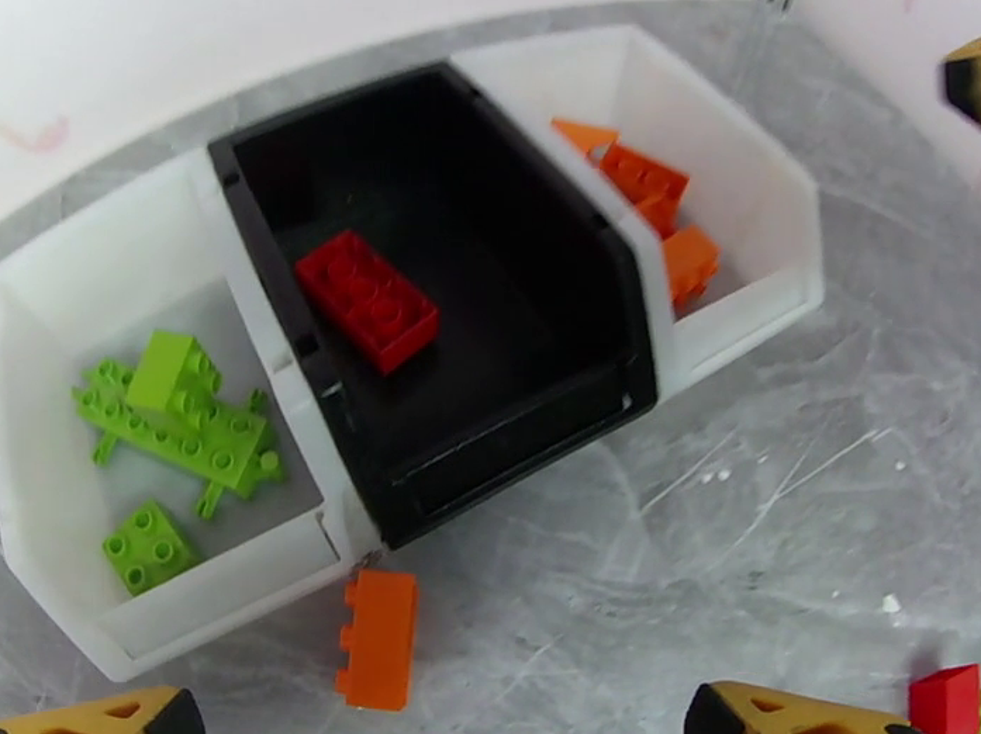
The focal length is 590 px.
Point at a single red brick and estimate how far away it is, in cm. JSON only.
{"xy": [366, 298], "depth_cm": 25.4}
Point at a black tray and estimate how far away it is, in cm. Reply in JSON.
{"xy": [522, 340], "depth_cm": 26.6}
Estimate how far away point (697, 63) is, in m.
0.37
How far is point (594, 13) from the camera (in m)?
0.40
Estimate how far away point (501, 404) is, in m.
0.26
